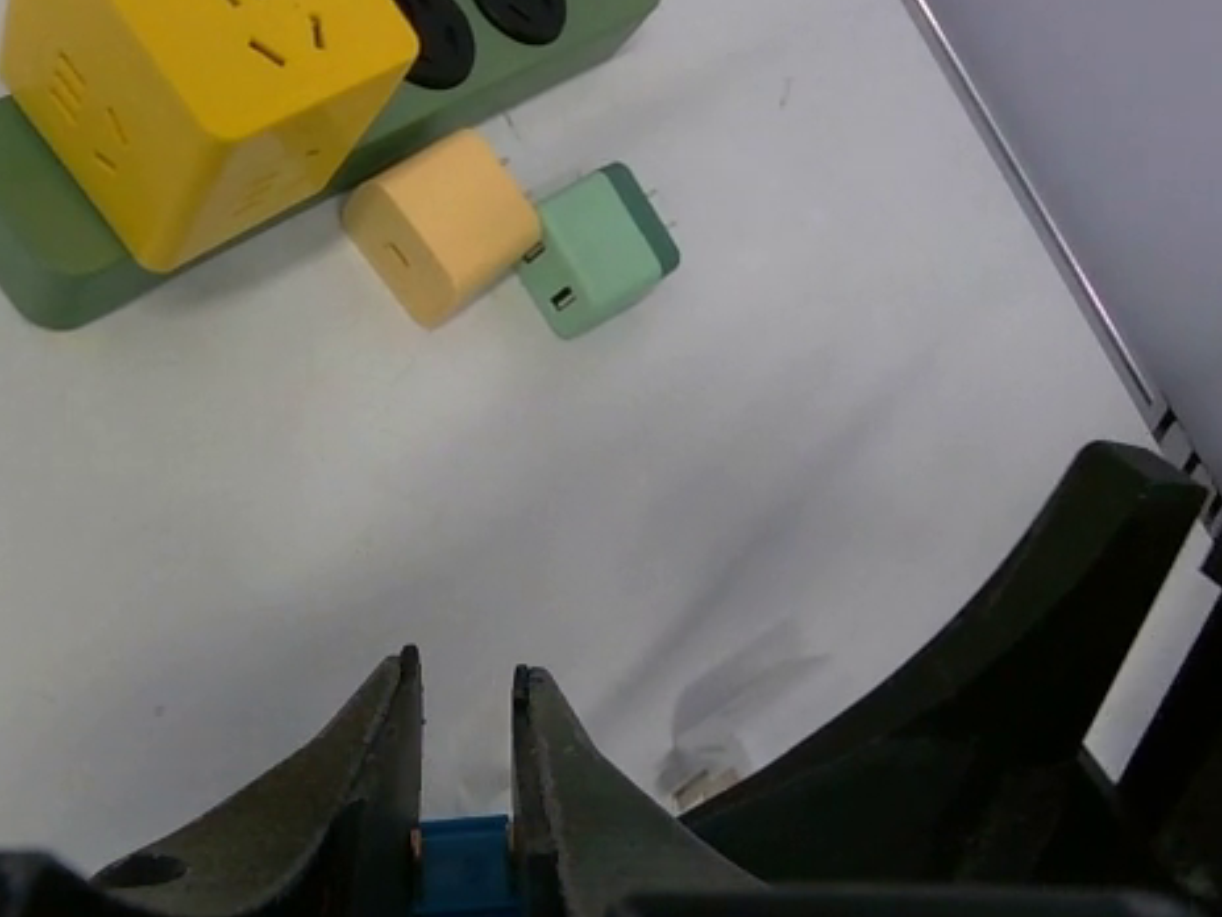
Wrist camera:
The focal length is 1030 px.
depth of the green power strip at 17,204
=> Around 23.1cm.
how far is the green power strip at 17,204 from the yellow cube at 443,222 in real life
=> Around 11.2cm.
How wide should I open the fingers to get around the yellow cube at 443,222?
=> Around 4.8cm.
